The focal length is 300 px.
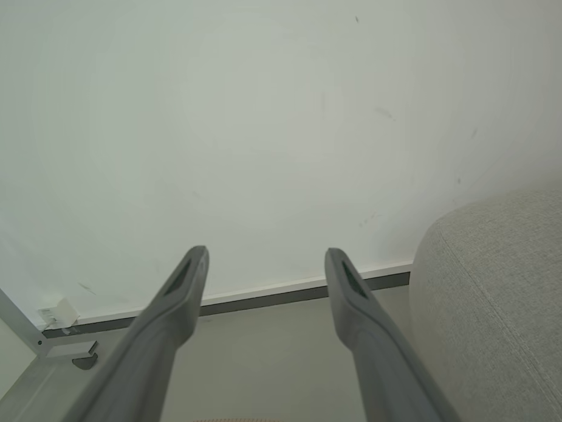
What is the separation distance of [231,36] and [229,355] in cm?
69.3

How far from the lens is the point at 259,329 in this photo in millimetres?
768

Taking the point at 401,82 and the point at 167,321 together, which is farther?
the point at 401,82

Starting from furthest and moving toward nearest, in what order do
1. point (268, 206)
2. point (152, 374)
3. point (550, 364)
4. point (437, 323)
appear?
point (268, 206), point (437, 323), point (550, 364), point (152, 374)

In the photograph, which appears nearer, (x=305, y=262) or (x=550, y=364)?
(x=550, y=364)

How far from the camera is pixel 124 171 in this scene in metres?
0.678

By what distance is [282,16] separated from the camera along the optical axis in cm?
52.6

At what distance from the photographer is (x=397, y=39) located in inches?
20.76

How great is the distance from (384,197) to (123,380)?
2.152 feet

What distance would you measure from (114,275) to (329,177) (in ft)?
2.179

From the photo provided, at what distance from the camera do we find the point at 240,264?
77.4 cm

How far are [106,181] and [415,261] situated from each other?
0.680 meters

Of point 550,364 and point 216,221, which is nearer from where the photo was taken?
point 550,364

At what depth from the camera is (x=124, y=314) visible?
88.7 cm

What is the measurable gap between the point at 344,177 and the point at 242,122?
0.240 m

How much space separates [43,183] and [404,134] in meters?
0.836

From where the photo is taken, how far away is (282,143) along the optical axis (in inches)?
24.52

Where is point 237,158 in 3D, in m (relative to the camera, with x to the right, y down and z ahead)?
(-0.094, -0.111, 0.644)

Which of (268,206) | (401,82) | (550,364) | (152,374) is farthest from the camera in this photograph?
(268,206)

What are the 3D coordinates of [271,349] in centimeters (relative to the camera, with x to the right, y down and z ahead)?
(-2.2, 33.7, 69.8)

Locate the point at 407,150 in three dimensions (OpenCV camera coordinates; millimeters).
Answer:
(251, -119, 610)

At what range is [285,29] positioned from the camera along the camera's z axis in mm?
535

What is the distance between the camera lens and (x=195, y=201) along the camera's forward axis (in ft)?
2.293
